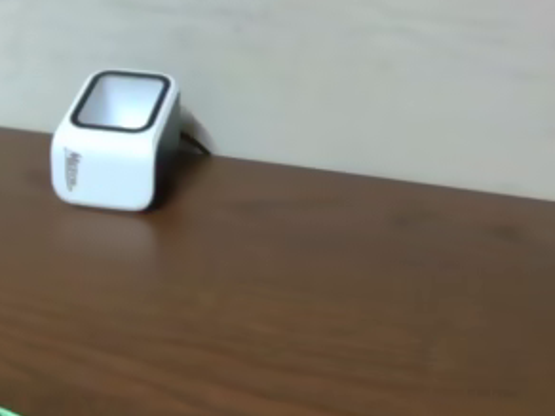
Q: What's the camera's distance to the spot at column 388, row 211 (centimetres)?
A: 54.6 cm
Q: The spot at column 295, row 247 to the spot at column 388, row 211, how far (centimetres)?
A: 10.9 cm
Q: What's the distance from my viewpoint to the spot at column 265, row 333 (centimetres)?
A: 38.6 cm
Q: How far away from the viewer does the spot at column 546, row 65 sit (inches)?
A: 21.1 in
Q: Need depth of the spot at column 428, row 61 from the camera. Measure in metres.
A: 0.556 m
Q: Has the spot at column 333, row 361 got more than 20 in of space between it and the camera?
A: no
